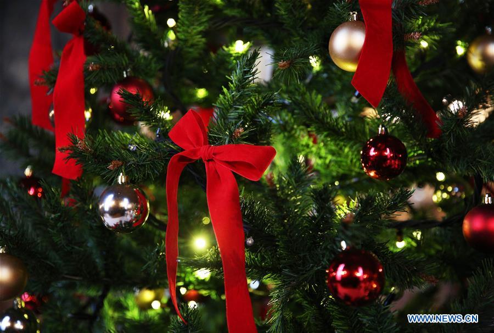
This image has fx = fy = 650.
Operator: How wide is the christmas ornament seen at (355,277), so I know how far to open the claw?
Robot: 60 mm
Operator: Where along the depth axis is the christmas ornament seen at (355,277), counting from the camera?
Robot: 652 mm
Operator: How wide is the silver ornament ball seen at (123,206), so I know how far to open the claw?
Robot: 60 mm
Operator: I need the length of the red ribbon tail seen at (173,226).
Robot: 186 mm
